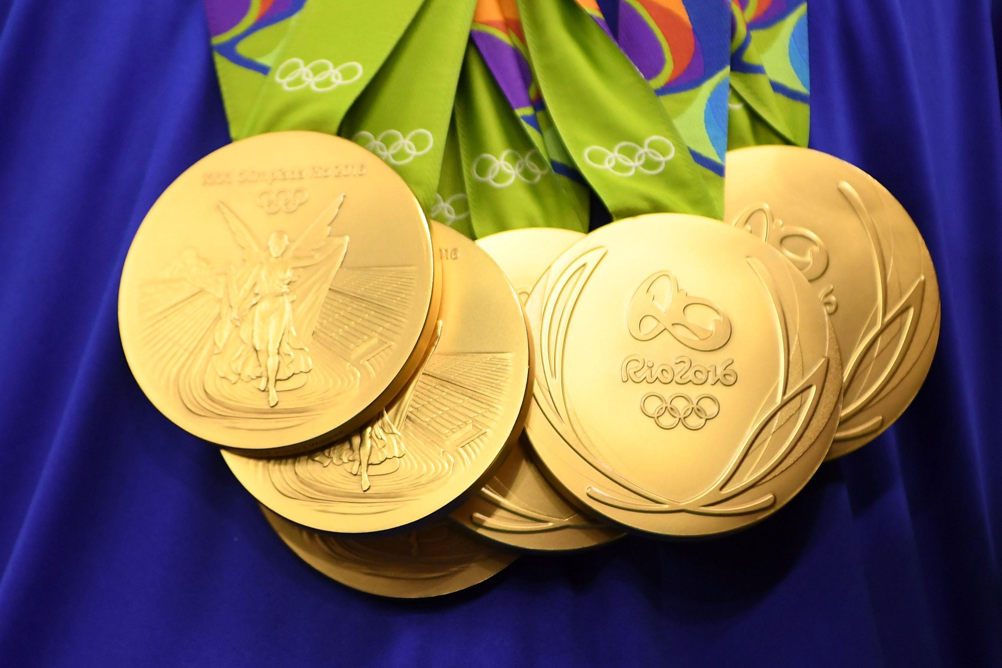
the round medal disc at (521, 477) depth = 27.0 centimetres
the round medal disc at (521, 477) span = 8.5 centimetres
